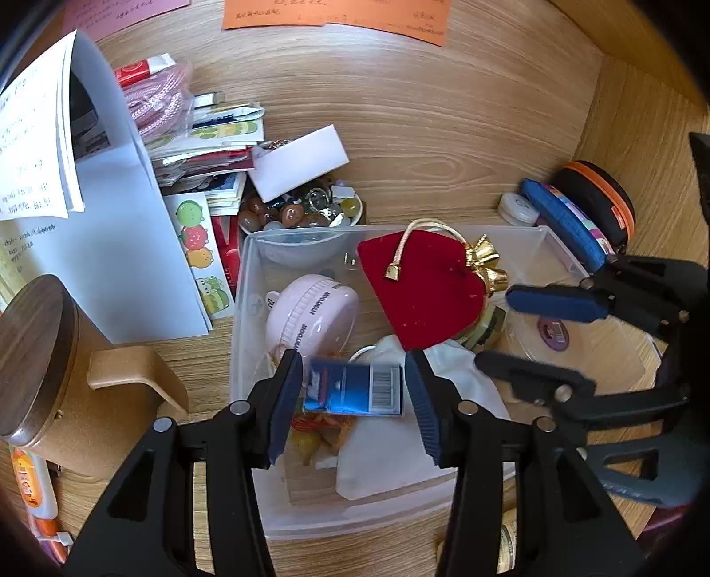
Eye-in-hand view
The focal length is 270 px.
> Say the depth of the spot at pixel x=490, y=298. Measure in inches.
6.2 in
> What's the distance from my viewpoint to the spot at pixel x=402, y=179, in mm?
295 mm
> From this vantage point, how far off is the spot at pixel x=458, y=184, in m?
0.322 m
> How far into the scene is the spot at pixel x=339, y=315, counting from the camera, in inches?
5.7 in
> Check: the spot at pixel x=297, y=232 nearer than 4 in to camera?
no
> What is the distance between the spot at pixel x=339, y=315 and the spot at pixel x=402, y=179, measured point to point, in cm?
21.4 cm
